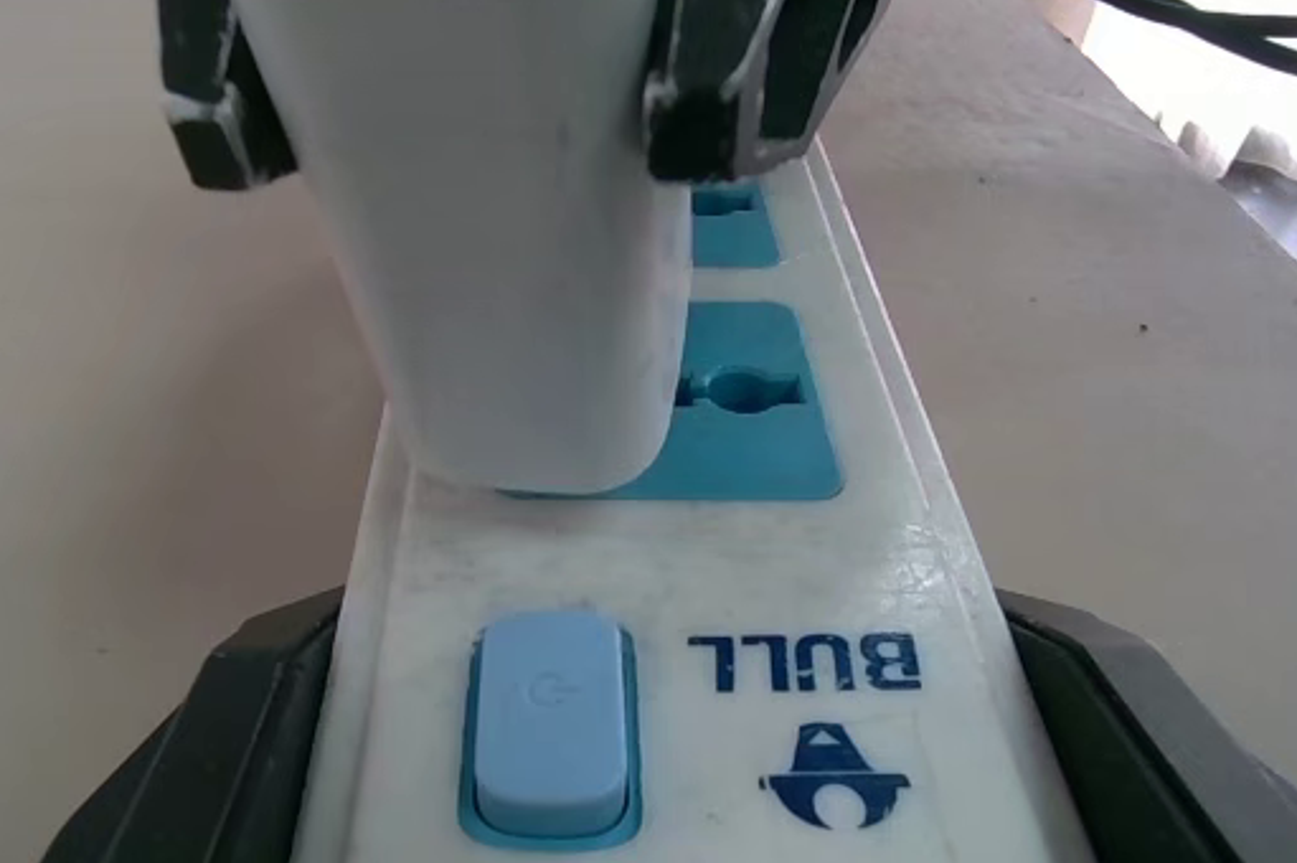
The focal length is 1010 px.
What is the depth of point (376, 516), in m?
0.096
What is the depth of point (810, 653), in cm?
7.8
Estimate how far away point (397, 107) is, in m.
0.057
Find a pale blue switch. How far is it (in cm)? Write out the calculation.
Position in the image: (552, 711)
Endpoints: (473, 724), (628, 724)
Apparent size = 628 - 473 = 155 px
Actual size ≈ 1.1 cm
Depth = focal length * actual size / apparent size = 1010 * 1.1 / 155 = 7.2 cm
